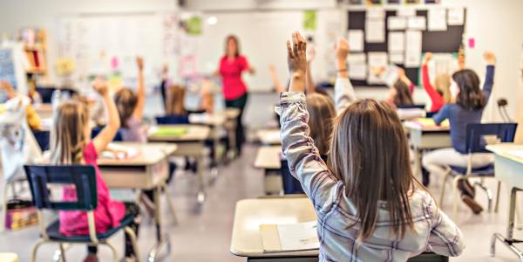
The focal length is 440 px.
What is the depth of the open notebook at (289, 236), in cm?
149.9
